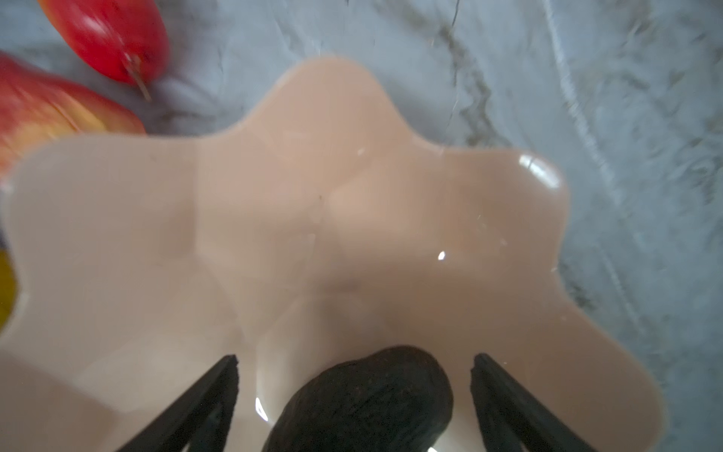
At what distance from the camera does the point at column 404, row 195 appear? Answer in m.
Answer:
0.125
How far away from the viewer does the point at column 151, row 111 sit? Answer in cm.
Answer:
14.6
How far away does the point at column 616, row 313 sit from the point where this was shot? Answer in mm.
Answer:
181
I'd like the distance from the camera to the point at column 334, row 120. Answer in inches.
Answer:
4.0
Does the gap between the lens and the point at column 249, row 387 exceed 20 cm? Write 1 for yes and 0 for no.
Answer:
0
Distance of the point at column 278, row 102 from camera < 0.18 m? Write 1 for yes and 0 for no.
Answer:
1
